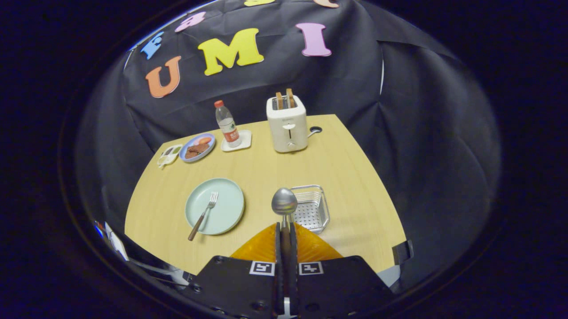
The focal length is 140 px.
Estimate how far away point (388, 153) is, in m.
0.76
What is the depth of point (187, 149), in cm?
57.6
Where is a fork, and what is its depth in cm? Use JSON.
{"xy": [214, 193], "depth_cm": 40.3}
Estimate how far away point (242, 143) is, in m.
0.59
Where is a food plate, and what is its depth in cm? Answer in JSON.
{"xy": [223, 215], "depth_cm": 34.4}
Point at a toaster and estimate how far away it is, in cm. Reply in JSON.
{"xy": [285, 106], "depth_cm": 45.6}
